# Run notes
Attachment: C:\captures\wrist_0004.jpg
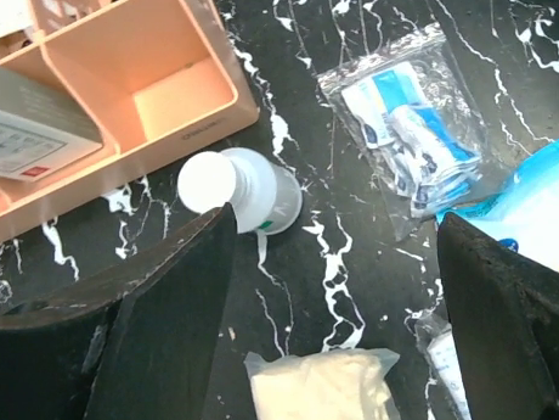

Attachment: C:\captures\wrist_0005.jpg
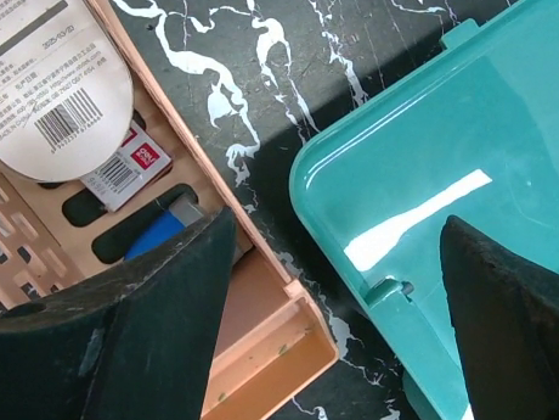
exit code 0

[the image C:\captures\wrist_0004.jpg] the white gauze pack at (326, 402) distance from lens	0.263m
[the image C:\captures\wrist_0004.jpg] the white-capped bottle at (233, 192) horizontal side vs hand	left
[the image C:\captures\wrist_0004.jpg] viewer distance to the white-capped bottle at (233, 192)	0.217m
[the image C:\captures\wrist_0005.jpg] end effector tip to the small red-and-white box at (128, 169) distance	0.130m
